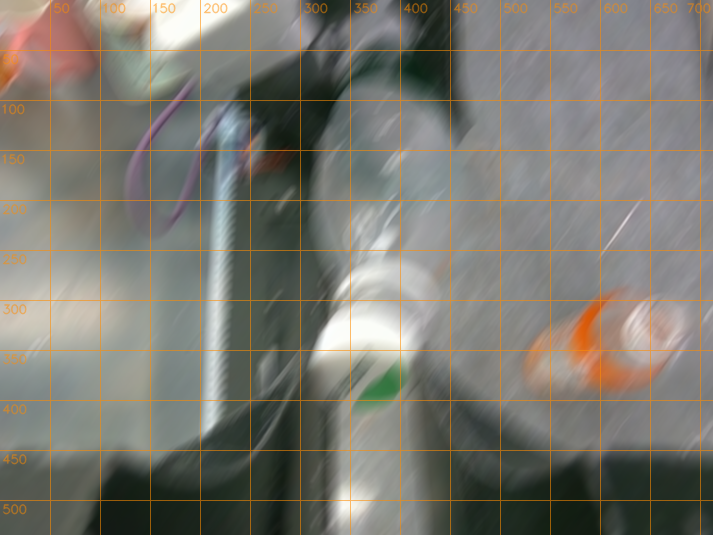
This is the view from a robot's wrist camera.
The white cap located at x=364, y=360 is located 0.017 metres from the end effector's fingertips.
